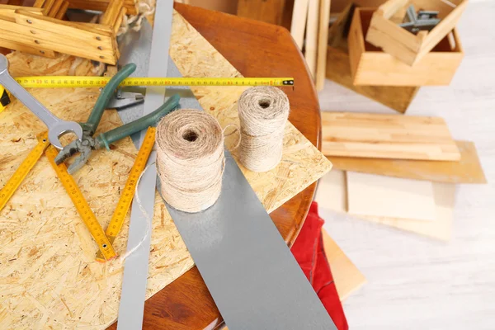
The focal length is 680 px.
What is the longest dimension of the pliers with green handle seen at 115,133?
a. 19.3 centimeters
b. 12.3 centimeters
c. 5.0 centimeters
d. 7.9 centimeters
=> a. 19.3 centimeters
Before I do anything, I need to know how wide the jute twine spool seen at 190,159 is.
a. 8.3 centimeters
b. 14.3 centimeters
=> a. 8.3 centimeters
Does the pliers with green handle seen at 115,133 fit in 10 centimeters of space side to side?
a. Yes
b. No
=> a. Yes
Pick the farther one: the jute twine spool seen at 190,159 or the green rubber grip seen at 138,124.
a. the jute twine spool
b. the green rubber grip
=> b. the green rubber grip
Which of the jute twine spool seen at 190,159 and the yellow measuring tape seen at 147,81 is the physically bigger object?
a. the yellow measuring tape
b. the jute twine spool
=> a. the yellow measuring tape
